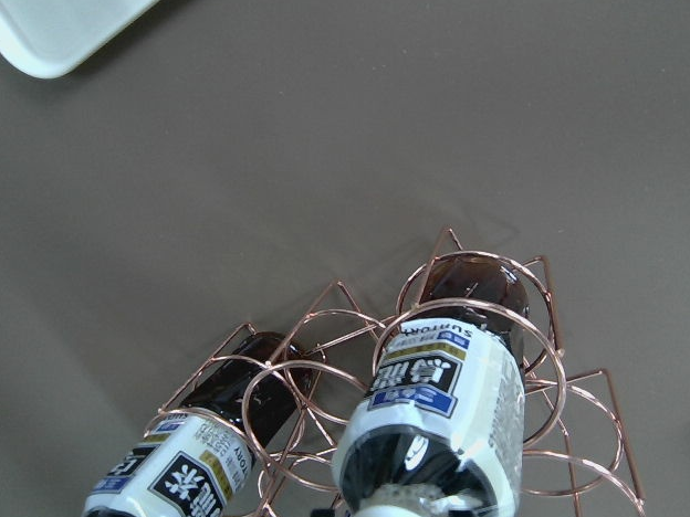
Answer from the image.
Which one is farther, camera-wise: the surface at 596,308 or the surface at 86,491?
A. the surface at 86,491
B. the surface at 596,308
A.
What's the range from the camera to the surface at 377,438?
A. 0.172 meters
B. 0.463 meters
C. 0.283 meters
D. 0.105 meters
A.
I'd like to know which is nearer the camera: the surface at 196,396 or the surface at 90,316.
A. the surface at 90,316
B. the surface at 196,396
B.
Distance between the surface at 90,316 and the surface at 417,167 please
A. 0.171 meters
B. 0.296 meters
B.
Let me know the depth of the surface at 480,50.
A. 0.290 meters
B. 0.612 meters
A.
